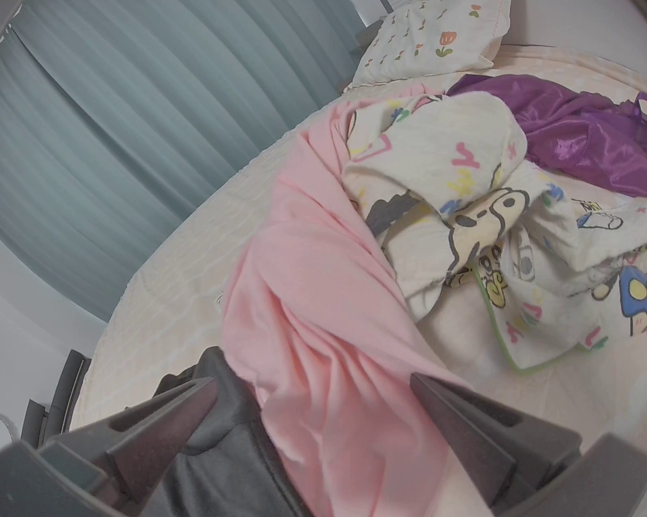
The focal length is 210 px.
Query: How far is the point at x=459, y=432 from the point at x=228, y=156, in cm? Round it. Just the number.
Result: 144
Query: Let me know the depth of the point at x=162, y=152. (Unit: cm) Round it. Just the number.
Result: 101
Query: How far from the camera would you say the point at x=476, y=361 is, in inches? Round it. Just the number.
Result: 4
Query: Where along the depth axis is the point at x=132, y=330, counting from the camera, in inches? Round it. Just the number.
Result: 17
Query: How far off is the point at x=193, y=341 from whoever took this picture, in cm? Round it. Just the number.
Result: 23
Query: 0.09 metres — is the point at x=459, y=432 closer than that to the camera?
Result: Yes
